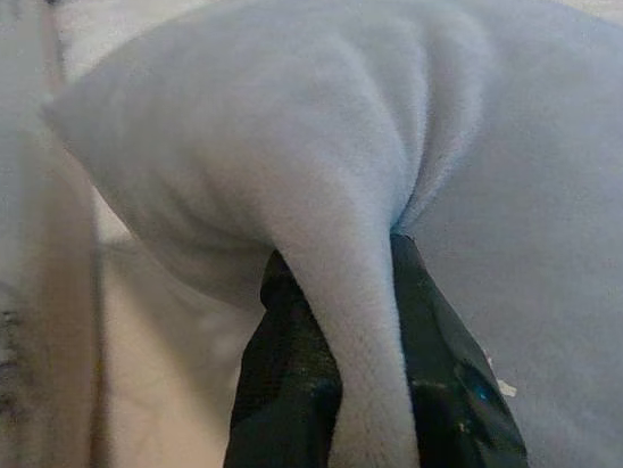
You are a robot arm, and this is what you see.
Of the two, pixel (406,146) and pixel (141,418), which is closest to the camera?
pixel (406,146)
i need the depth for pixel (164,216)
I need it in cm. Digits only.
12.6
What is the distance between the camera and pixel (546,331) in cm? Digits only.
9.1
